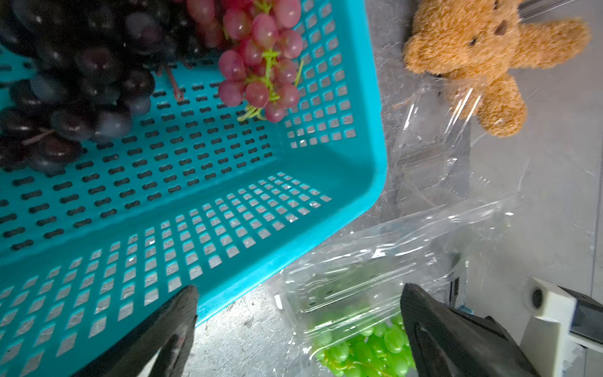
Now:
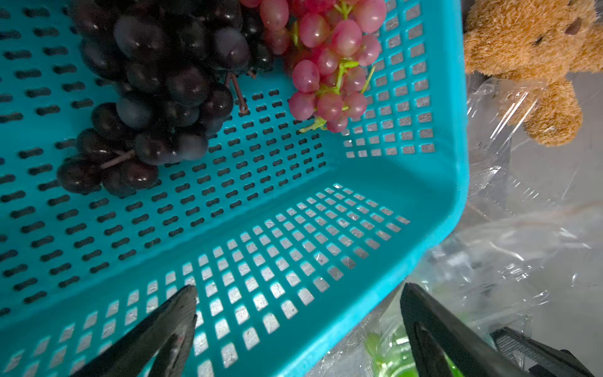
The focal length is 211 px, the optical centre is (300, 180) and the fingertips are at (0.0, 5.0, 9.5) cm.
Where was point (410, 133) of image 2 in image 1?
[337, 120]
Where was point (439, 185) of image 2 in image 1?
[360, 166]
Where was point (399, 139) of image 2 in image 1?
[329, 127]
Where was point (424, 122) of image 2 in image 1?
[345, 109]
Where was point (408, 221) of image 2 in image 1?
[330, 198]
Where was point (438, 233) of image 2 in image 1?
[354, 208]
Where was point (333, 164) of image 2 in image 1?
[278, 154]
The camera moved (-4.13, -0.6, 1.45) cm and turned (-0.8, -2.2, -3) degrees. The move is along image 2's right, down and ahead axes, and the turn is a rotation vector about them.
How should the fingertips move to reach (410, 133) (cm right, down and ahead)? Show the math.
Match in image 1: (337, 120)
Lens distortion: small
Corrected for the turn = (337, 120) rotated by (0.8, 2.2, 3) degrees = (349, 119)
Disparity in x = 349 - 410 = -61 px
Pixels from centre = 349 - 300 = 49 px
Depth = (focal length * move right - pixels from centre * move ahead) / disparity = (211 * (-4.13) - 49 * 1.45) / (-61) = (-871.43 - 71.05) / (-61) = -942.48 / (-61) = 15.5 cm
Right of the camera = (x - centre x) * depth / focal length = (410 - 300) * 15.5 / 211 = 8.1 cm
Down from the camera = (y - centre y) * depth / focal length = (133 - 180) * 15.5 / 211 = -3.5 cm
Offset = (right, down, depth) - fingertips = (8.1, -3.5, 15.5) - (0.0, 5.0, 9.5) = (8.1, -8.5, 6.0) cm
Is that point where the fingertips would close? no
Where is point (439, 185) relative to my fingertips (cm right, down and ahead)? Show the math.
Match in image 1: (360, 166)
Lens distortion: small
Corrected for the turn = (360, 166) rotated by (0.8, 2.2, 3) degrees = (370, 166)
Disparity in x = 370 - 439 = -69 px
Pixels from centre = 370 - 300 = 70 px
Depth = (focal length * move right - pixels from centre * move ahead) / disparity = (211 * (-4.13) - 70 * 1.45) / (-69) = (-871.43 - 101.5) / (-69) = -972.93 / (-69) = 14.1 cm
Right of the camera = (x - centre x) * depth / focal length = (439 - 300) * 14.1 / 211 = 9.3 cm
Down from the camera = (y - centre y) * depth / focal length = (185 - 180) * 14.1 / 211 = 0.3 cm
Offset = (right, down, depth) - fingertips = (9.3, 0.3, 14.1) - (0.0, 5.0, 9.5) = (9.3, -4.7, 4.6) cm
Is that point where the fingertips would close? no
